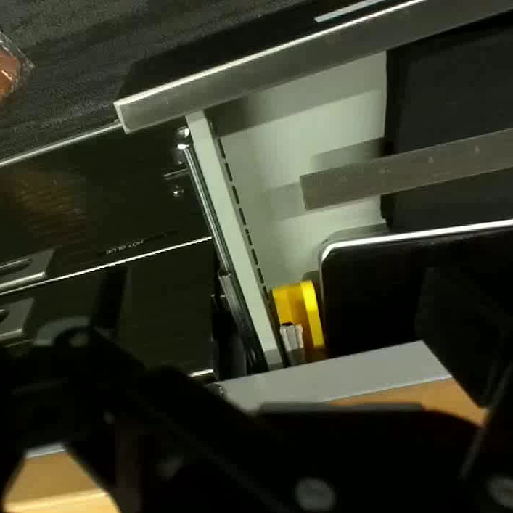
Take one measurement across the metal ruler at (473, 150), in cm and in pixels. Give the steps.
Physical span: about 2.4 cm
Opposite edges: (470, 137), (478, 174)
Apparent span = sqrt((478 - 470)^2 + (174 - 137)^2) = 38 px
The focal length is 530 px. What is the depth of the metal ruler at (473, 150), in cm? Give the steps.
Depth = focal length * physical span / apparent span = 530 * 2.4 / 38 = 33.5 cm
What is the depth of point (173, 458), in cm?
8.6
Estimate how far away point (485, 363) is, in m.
0.129
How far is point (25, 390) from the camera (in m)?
0.109
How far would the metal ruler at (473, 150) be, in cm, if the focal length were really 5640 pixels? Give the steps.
Depth = focal length * physical span / apparent span = 5640 * 2.4 / 38 = 356.2 cm
